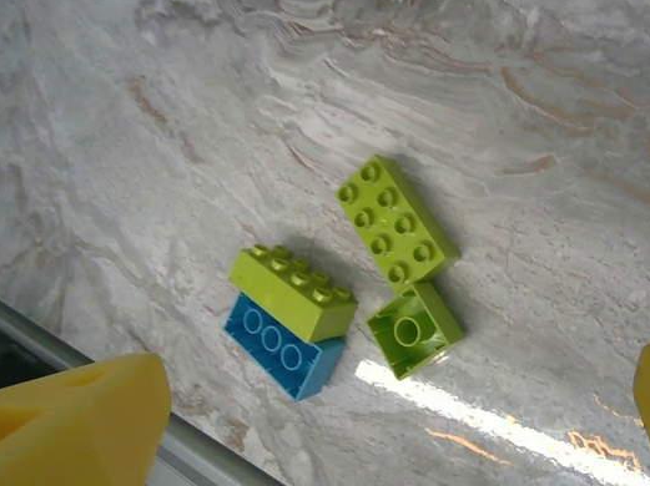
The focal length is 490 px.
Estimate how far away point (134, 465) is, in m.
0.083
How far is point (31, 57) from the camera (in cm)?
47.1
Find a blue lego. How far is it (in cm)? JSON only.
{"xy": [301, 366], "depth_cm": 24.8}
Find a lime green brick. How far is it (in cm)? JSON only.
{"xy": [315, 308], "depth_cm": 23.3}
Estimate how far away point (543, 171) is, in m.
0.219
